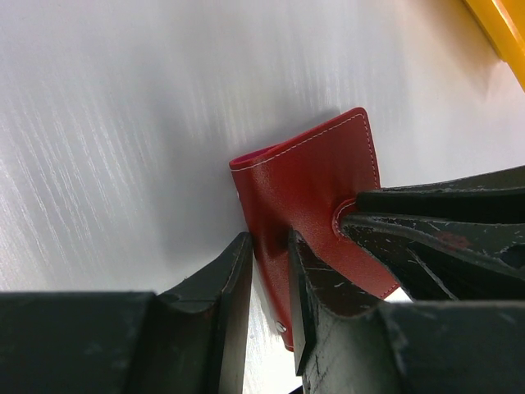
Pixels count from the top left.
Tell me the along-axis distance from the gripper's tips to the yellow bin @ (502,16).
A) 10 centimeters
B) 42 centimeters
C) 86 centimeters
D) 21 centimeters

A

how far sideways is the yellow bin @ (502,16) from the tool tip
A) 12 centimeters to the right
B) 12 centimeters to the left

A

